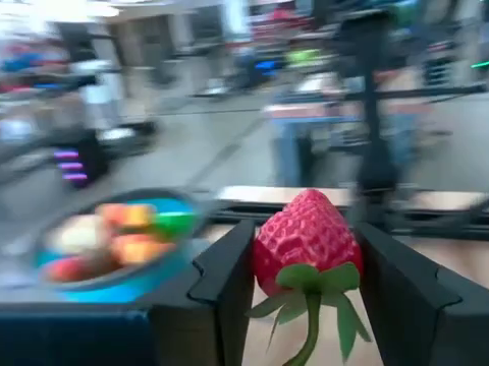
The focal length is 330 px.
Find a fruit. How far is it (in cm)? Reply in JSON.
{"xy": [137, 248], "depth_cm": 33.7}
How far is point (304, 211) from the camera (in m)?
0.095
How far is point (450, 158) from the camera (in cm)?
274.4
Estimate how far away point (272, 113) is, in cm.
172.6
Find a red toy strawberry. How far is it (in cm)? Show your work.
Position in the image: (307, 263)
Endpoints: (257, 281), (362, 271)
Size in the image = √((362 − 257)² + (281 − 271)²) = 105 px
True size ≈ 2.8 cm
Distance from the camera = focal length × true size / size in the image = 330 × 2.8 / 105 = 8.8 cm
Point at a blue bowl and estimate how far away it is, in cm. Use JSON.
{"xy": [121, 286], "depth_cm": 32.6}
